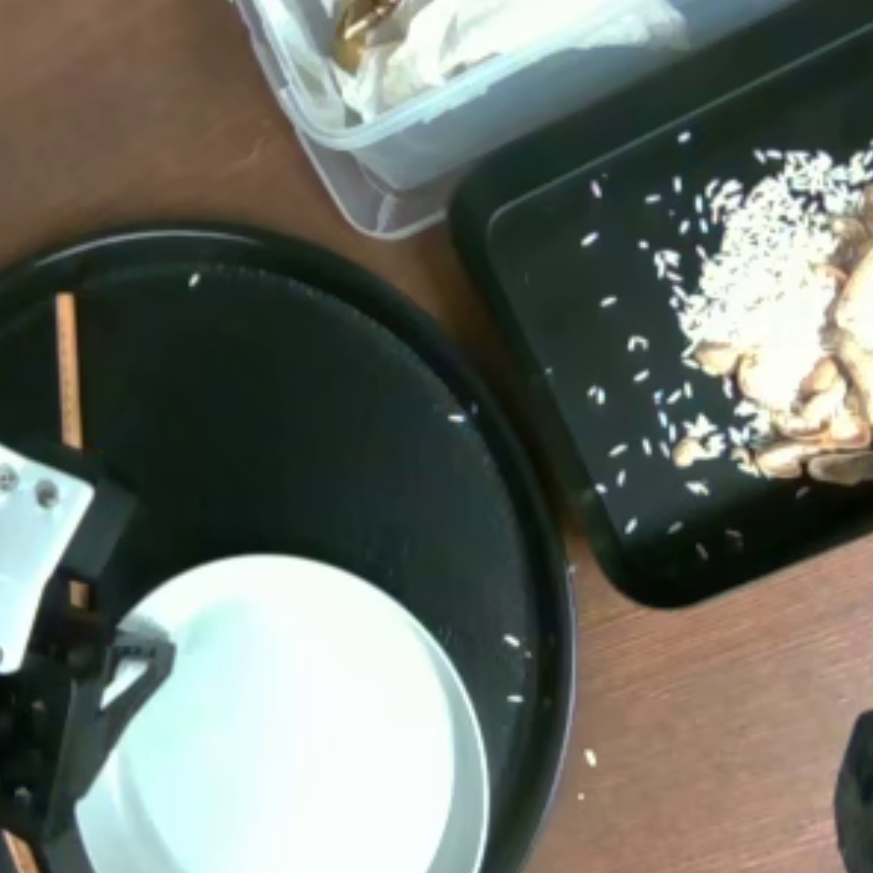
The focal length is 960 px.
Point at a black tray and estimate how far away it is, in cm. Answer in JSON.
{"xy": [302, 435], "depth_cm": 42.4}
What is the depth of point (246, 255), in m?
0.429
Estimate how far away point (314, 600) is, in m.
0.417
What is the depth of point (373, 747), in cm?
40.6
